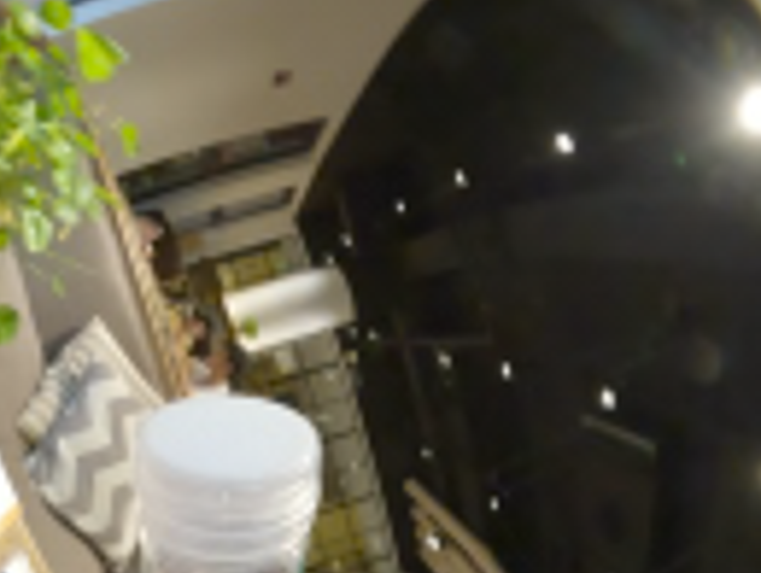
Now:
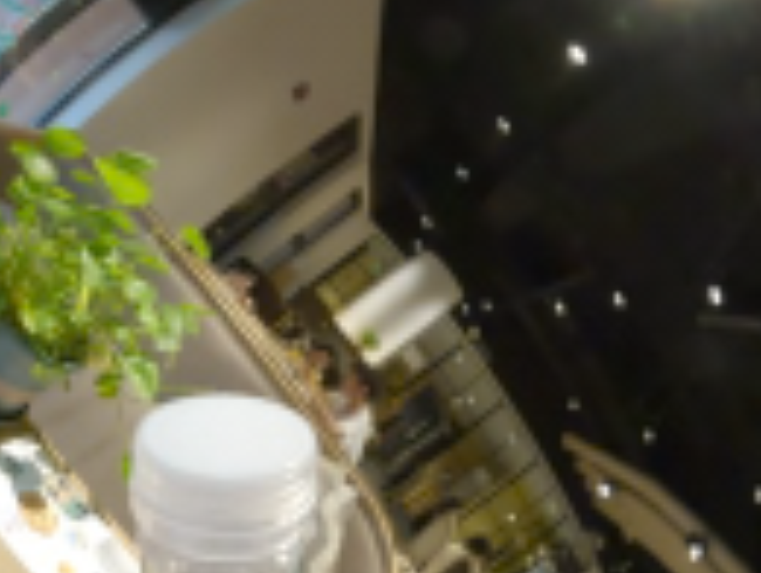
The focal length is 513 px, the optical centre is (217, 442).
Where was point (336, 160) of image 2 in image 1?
[285, 153]
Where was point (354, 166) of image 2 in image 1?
[299, 165]
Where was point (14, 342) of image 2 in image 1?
out of view
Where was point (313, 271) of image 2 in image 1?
[219, 248]
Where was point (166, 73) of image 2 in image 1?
[168, 12]
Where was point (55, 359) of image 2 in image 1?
out of view
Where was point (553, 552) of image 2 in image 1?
out of view
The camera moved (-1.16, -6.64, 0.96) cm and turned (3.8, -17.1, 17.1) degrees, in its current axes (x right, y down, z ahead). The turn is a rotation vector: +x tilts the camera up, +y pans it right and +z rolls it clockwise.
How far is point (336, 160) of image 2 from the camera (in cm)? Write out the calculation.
Same point in image 1: (285, 153)
Lens distortion: too large to triangulate
Depth ≈ 398.5 cm
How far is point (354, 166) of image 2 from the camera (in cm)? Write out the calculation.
Same point in image 1: (299, 165)
Lens distortion: too large to triangulate
Depth ≈ 411.9 cm
